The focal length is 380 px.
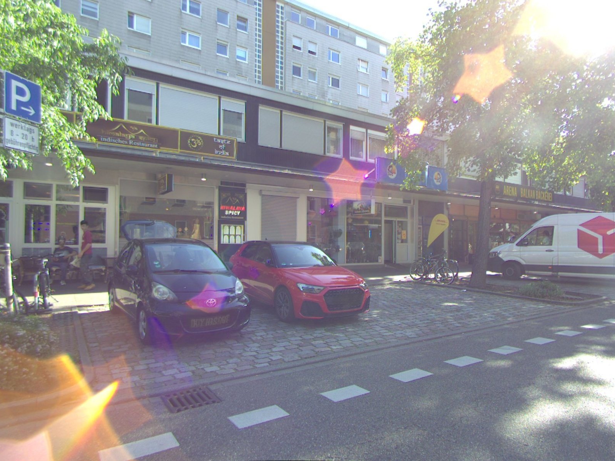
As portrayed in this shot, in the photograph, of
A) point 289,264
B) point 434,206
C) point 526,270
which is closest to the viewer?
point 289,264

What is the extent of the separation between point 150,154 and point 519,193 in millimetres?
20305

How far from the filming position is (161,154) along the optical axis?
1093 cm

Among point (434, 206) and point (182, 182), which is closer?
point (182, 182)

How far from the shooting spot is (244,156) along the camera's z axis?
48.2ft

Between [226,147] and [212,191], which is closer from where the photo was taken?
[226,147]

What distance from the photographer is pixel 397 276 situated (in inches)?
544

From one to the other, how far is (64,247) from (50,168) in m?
2.45

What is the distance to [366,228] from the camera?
22096mm

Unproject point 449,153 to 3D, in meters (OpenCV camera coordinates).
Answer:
(5.22, -2.75, 14.14)

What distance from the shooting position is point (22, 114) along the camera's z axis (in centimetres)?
392

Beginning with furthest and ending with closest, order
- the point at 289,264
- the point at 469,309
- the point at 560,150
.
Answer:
the point at 560,150 → the point at 469,309 → the point at 289,264

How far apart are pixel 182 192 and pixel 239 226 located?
248cm

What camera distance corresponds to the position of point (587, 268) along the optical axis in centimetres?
1383

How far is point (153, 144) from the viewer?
10.8 metres

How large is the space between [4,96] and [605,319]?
9.95m

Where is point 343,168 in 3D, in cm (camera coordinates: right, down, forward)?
(165, -277, 1757)

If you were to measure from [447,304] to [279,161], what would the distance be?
30.2 feet

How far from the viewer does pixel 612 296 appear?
10619mm

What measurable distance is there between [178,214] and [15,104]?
584 inches

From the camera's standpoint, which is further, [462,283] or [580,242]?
[580,242]

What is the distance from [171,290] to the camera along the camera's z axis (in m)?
5.24

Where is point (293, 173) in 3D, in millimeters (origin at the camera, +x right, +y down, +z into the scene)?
(-507, -1961, 13564)
